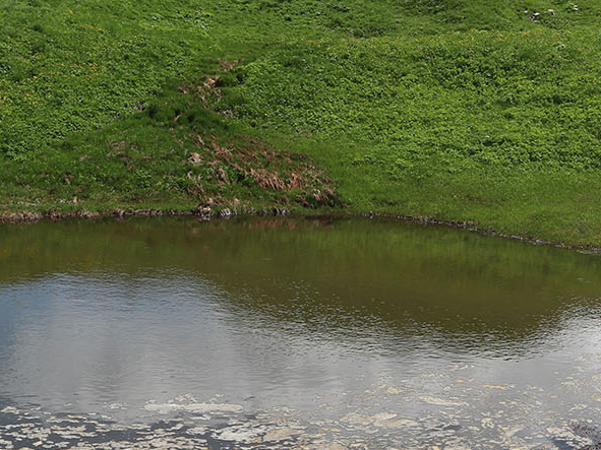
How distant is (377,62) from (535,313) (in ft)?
96.6

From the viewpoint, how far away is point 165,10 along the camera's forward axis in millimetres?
56058

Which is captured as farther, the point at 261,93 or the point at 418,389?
the point at 261,93

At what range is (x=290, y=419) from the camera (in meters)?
17.8

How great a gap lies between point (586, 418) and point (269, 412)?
7.20m

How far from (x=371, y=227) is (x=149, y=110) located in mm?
14567

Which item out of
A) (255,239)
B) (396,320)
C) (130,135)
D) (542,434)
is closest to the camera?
(542,434)

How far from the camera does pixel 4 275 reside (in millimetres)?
27917

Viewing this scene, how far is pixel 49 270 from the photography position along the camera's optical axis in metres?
28.9

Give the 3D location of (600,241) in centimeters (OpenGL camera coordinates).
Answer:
(1318, -69, -3623)

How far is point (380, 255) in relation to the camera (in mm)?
33321

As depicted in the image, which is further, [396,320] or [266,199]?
[266,199]

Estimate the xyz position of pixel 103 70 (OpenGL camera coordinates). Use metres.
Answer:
(-11.32, 8.90, -47.29)

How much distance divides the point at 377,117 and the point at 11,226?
22.0 meters

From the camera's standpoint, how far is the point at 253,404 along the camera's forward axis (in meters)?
18.5

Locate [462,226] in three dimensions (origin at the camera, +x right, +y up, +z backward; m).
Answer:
(7.70, -0.03, -39.28)

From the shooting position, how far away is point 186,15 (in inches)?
2213

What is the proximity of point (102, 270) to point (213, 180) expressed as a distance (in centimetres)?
1294

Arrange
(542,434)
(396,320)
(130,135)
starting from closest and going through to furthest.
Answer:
(542,434)
(396,320)
(130,135)

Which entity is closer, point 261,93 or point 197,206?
point 197,206

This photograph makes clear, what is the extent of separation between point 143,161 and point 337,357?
2272 cm

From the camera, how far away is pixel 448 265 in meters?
32.1

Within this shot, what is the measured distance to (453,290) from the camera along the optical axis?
28.7 meters
